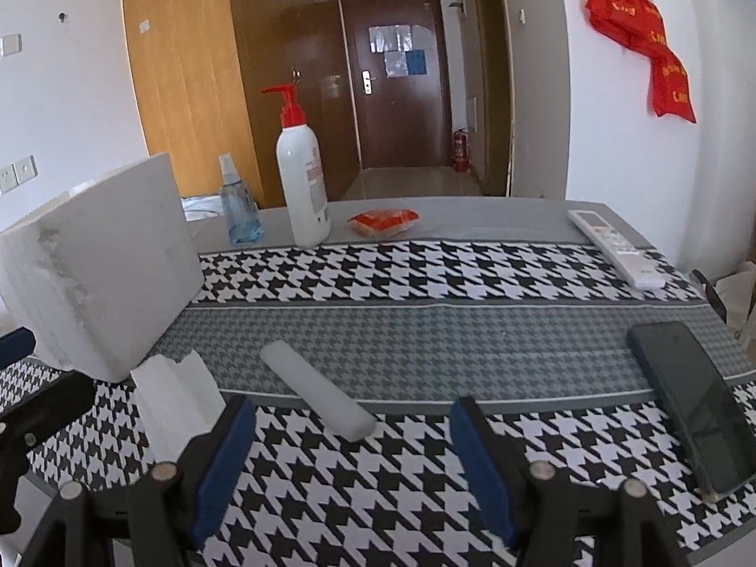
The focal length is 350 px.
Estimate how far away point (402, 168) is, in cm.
361.6
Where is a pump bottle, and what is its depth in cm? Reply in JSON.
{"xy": [301, 179], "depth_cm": 37.2}
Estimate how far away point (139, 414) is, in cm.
22.5
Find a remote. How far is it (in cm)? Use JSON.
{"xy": [617, 247], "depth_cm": 30.6}
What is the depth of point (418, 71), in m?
2.98
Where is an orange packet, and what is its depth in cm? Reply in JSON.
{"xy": [383, 222], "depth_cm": 40.4}
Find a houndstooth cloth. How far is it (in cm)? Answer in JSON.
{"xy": [409, 493], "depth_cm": 16.6}
